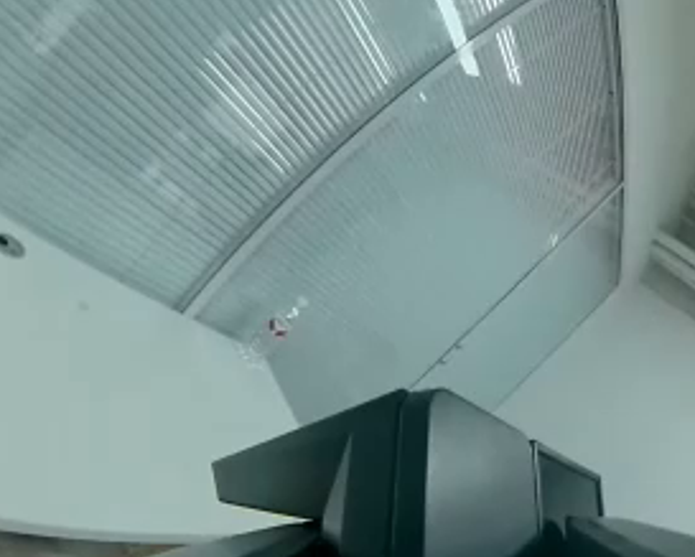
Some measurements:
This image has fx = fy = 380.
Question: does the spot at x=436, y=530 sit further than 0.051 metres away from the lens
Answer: yes

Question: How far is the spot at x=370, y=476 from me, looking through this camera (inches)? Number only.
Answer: 3.5

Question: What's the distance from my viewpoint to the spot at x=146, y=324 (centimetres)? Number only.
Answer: 83.2

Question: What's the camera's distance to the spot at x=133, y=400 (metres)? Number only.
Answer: 0.621

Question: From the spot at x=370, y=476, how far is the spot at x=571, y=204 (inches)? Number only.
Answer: 72.7

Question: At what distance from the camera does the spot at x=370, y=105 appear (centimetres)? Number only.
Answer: 96.3

